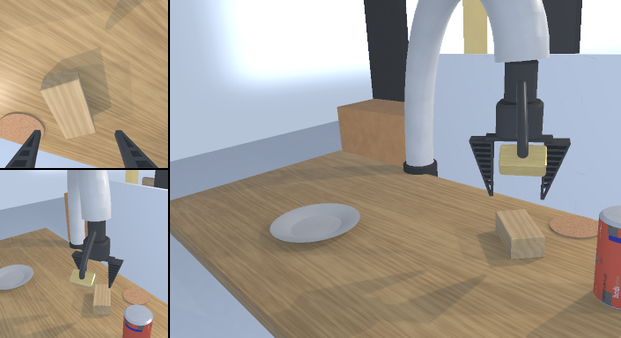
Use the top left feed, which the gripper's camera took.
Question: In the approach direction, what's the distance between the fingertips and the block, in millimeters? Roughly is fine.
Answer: 61 millimetres

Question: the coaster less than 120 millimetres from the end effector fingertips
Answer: no

